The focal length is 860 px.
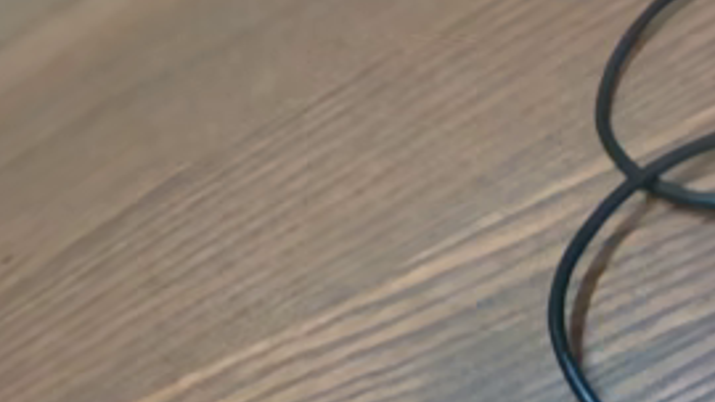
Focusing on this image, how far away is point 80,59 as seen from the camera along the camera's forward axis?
0.538m

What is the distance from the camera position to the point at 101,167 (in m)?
0.441

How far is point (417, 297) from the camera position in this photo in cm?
29.9

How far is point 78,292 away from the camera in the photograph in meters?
0.380

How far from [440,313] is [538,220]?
1.84 inches

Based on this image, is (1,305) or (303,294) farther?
(1,305)

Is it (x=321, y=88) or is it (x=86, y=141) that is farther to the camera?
(x=86, y=141)

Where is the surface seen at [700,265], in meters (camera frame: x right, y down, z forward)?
(0.102, 0.019, 0.265)

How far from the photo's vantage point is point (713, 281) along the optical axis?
0.849 feet

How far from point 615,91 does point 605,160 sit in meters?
0.035

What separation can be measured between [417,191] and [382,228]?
0.020 metres

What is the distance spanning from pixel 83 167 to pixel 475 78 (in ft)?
0.709

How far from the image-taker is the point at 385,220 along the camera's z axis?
0.330 m

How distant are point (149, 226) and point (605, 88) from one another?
0.674ft

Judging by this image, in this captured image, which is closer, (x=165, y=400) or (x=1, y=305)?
(x=165, y=400)

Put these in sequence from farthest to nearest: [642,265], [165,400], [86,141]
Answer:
1. [86,141]
2. [165,400]
3. [642,265]

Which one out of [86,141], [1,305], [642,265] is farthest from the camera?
[86,141]

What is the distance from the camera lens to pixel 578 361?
0.260 meters

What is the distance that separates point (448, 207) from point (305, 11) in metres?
0.181

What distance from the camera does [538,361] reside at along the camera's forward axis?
266 mm

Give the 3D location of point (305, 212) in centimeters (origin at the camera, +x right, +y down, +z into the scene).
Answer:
(-2.2, 0.5, 35.2)

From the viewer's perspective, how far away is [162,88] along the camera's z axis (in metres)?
0.467

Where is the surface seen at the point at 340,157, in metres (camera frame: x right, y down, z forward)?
(-0.008, -0.019, 0.365)
